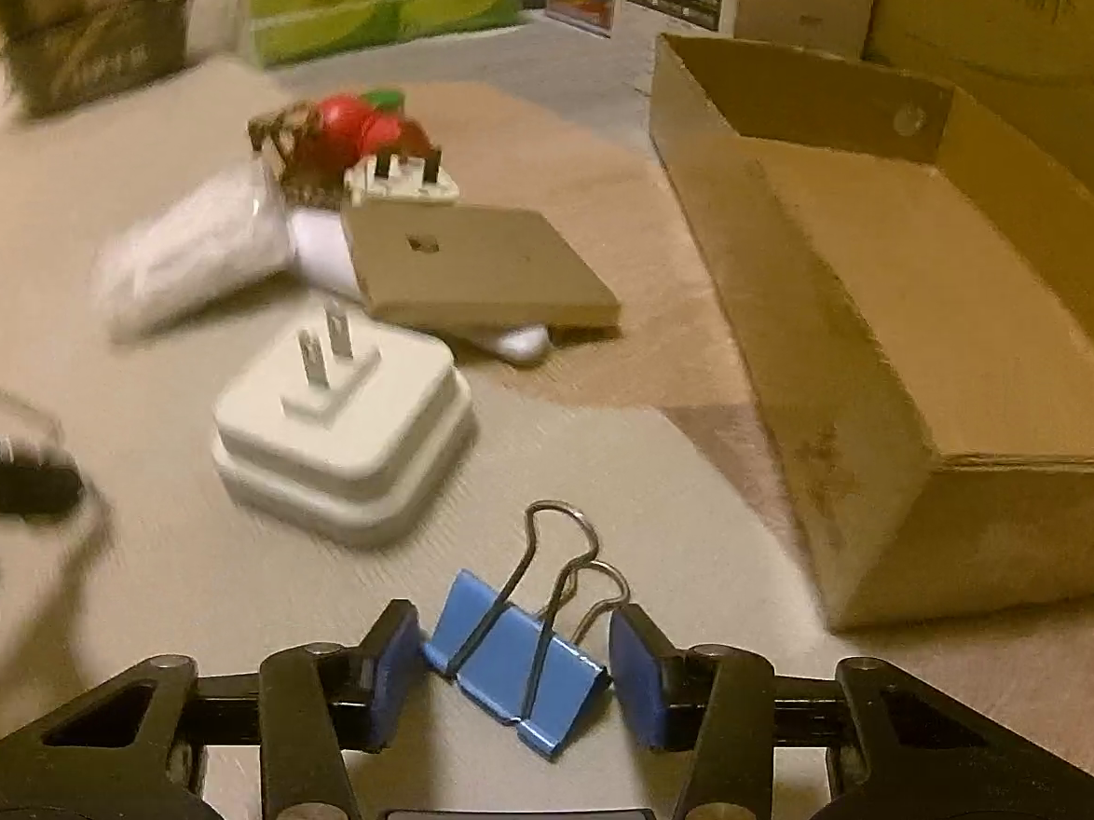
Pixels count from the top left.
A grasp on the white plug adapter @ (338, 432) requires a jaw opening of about 0.067 m.
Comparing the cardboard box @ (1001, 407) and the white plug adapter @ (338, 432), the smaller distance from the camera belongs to the white plug adapter.
